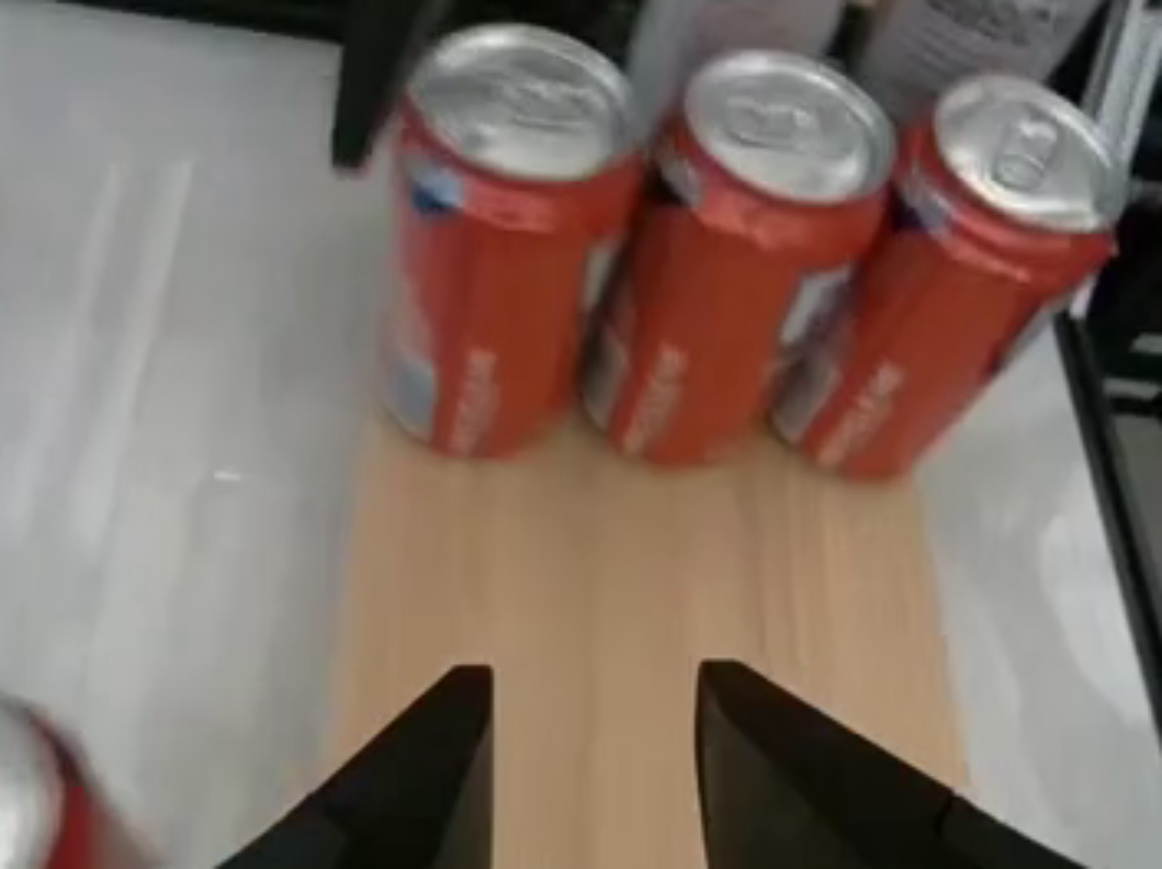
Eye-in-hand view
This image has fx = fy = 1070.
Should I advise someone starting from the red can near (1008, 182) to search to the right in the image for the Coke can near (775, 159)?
no
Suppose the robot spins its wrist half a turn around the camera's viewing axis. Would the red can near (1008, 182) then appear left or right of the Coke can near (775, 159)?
left
